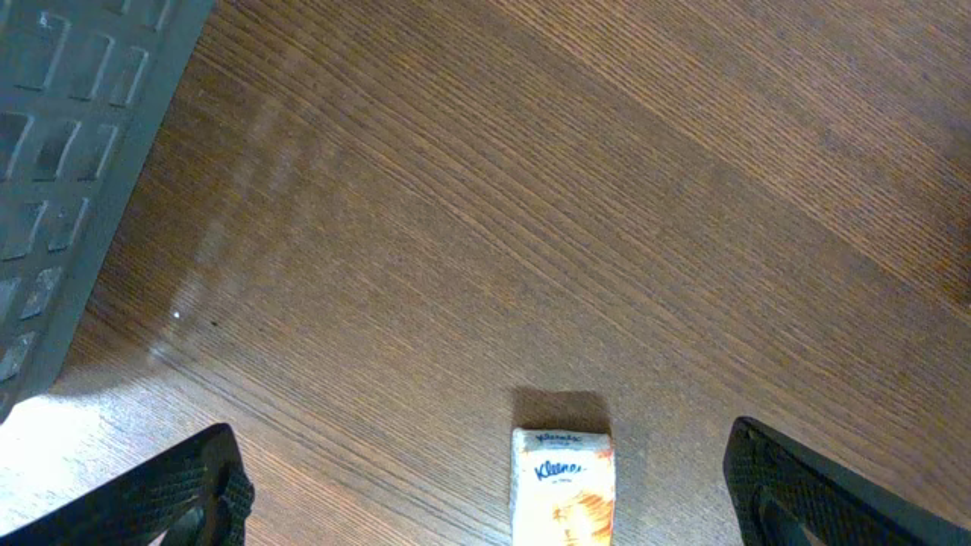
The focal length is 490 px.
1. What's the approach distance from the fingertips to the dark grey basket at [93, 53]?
14.1 centimetres.
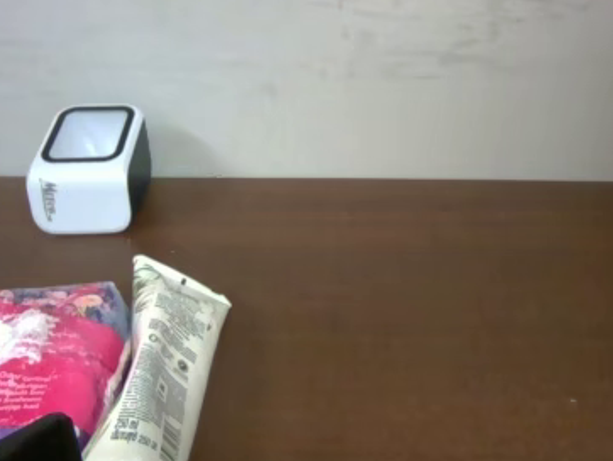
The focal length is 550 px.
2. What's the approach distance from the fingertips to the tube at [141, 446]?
10.8 centimetres.
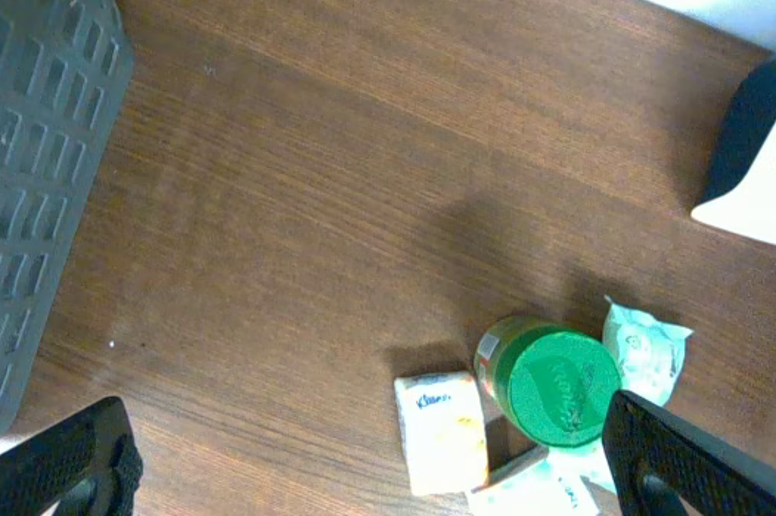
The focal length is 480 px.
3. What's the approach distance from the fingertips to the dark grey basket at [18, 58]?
16.8 centimetres.
